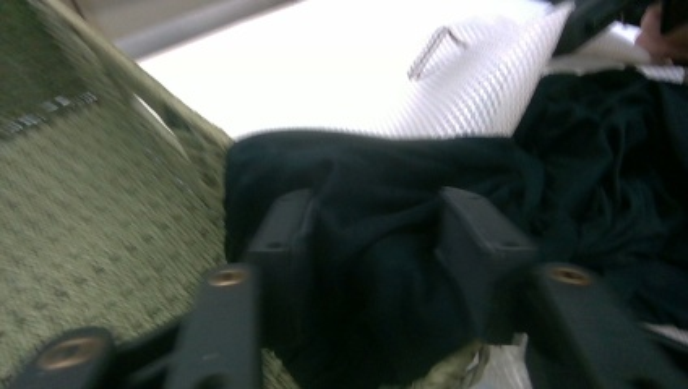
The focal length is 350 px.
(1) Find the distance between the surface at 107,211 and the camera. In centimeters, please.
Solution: 25.0 cm
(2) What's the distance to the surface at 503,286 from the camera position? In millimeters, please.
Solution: 71 mm
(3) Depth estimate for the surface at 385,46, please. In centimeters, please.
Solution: 40.1 cm
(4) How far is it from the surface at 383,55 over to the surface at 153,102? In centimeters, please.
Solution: 28.5 cm
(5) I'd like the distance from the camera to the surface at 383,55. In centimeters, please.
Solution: 38.8 cm
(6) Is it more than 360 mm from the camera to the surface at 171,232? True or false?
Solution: false
